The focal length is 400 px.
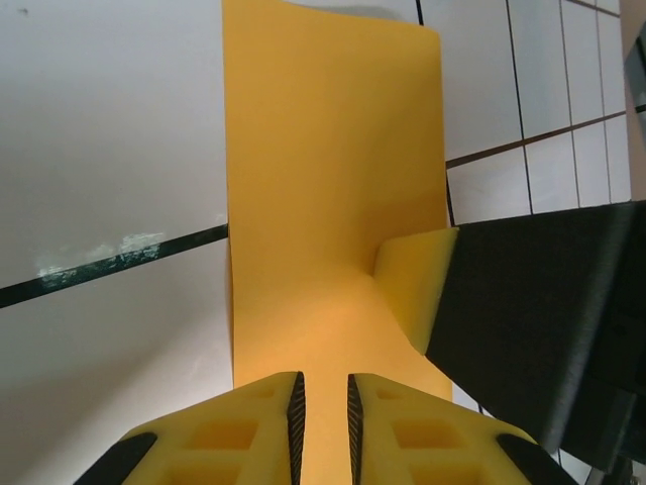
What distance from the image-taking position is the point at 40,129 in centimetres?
8.7

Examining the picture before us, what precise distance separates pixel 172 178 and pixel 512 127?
0.219 meters

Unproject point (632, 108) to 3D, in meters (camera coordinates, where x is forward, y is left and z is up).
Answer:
(0.460, -0.362, 0.158)

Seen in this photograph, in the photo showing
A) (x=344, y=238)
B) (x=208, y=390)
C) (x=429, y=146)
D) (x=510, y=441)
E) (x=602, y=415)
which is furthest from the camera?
(x=429, y=146)

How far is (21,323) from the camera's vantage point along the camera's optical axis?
85 mm

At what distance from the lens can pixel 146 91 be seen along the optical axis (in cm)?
10.2

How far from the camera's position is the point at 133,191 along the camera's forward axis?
3.93 inches

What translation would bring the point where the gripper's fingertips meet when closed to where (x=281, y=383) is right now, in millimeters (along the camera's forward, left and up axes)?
(-11, 10, 6)

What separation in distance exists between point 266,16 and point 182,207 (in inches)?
2.67

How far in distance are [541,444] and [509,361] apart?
0.020 metres

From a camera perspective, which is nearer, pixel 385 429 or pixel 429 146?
pixel 385 429

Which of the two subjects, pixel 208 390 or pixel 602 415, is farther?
pixel 208 390

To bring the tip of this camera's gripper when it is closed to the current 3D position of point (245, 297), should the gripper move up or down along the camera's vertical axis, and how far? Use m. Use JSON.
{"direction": "up", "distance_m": 0.018}

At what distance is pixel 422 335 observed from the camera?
0.107 m

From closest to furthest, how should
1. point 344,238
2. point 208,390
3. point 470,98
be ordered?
point 208,390, point 344,238, point 470,98

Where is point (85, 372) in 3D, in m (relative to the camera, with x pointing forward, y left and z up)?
(0.093, 0.055, -0.030)

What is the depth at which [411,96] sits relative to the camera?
0.173 m

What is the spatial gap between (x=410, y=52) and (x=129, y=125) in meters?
0.126

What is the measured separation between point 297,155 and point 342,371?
0.261 feet

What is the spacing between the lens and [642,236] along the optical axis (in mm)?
88

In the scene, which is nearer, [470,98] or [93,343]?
[93,343]

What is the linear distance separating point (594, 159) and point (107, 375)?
41.9cm

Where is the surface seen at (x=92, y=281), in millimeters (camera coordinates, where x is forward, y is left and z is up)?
(94, 54, -9)

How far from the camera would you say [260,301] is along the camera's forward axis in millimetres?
125

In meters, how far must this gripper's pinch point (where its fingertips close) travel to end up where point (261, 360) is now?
0.037

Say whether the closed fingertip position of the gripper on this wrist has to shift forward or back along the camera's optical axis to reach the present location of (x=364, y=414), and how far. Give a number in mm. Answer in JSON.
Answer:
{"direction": "back", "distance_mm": 25}

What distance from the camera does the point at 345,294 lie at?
0.148 m
